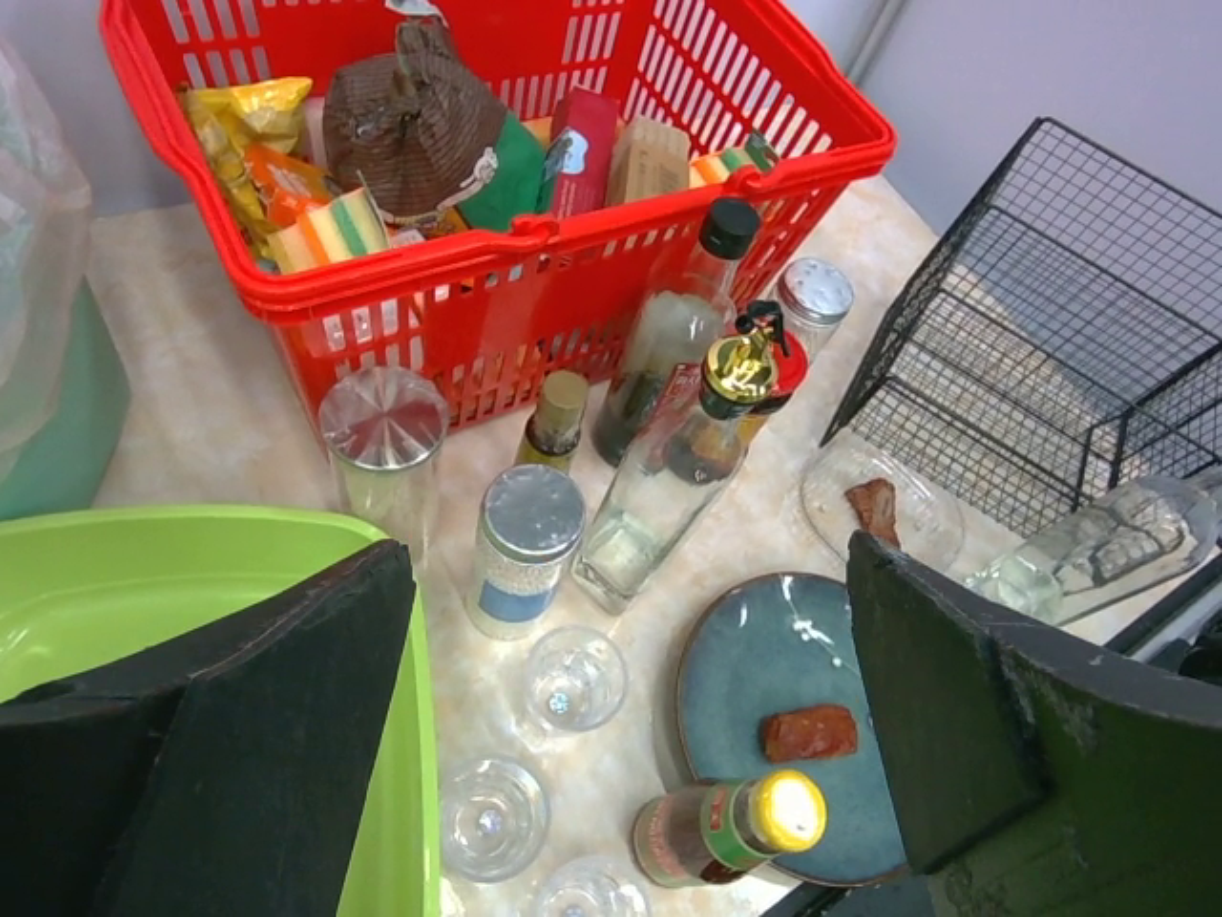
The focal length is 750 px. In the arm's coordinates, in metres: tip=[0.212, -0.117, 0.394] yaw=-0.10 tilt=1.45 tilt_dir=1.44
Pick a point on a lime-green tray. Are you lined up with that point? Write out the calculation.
Lime-green tray: pixel (104, 583)
Going straight down, the gripper lands at: (490, 813)
Gap right in the picture ≈ -0.250 m
Gap up in the picture ≈ 0.117 m
Picture right, in the arm's axes = (cos(yaw), sin(yaw)) = (cos(-0.10), sin(-0.10)) = (0.995, -0.100)
Picture up, in the arm's axes = (-sin(yaw), cos(yaw)) = (0.100, 0.995)
Move = gap right · picture right + gap up · picture up = -0.250 · (0.995, -0.100) + 0.117 · (0.100, 0.995) = (-0.237, 0.141) m
Target = tip + move = (0.212, -0.117) + (-0.237, 0.141) = (-0.025, 0.024) m
Distance to move = √((-0.237)² + 0.141²) = 0.276 m
Lined up (within 0.02 m)? 0.276 ≥ 0.02, so no
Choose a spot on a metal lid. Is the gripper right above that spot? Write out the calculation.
Metal lid: pixel (384, 419)
Going straight down, the gripper lands at: (490, 813)
Gap right in the picture ≈ -0.086 m
Gap up in the picture ≈ 0.176 m
Picture right, in the arm's axes = (cos(yaw), sin(yaw)) = (cos(-0.10), sin(-0.10)) = (0.995, -0.100)
Picture up, in the arm's axes = (-sin(yaw), cos(yaw)) = (0.100, 0.995)
Move = gap right · picture right + gap up · picture up = -0.086 · (0.995, -0.100) + 0.176 · (0.100, 0.995) = (-0.068, 0.184) m
Target = tip + move = (0.212, -0.117) + (-0.068, 0.184) = (0.144, 0.067) m
Distance to move = √((-0.068)² + 0.184²) = 0.196 m
Lined up (within 0.02 m)? 0.196 ≥ 0.02, so no
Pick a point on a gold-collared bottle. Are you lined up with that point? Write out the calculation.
Gold-collared bottle: pixel (554, 428)
Going straight down, the gripper lands at: (490, 813)
Gap right in the picture ≈ 0.011 m
Gap up in the picture ≈ 0.203 m
Picture right, in the arm's axes = (cos(yaw), sin(yaw)) = (cos(-0.10), sin(-0.10)) = (0.995, -0.100)
Picture up, in the arm's axes = (-sin(yaw), cos(yaw)) = (0.100, 0.995)
Move = gap right · picture right + gap up · picture up = 0.011 · (0.995, -0.100) + 0.203 · (0.100, 0.995) = (0.031, 0.201) m
Target = tip + move = (0.212, -0.117) + (0.031, 0.201) = (0.243, 0.084) m
Distance to move = √(0.031² + 0.201²) = 0.203 m
Lined up (within 0.02 m)? 0.203 ≥ 0.02, so no
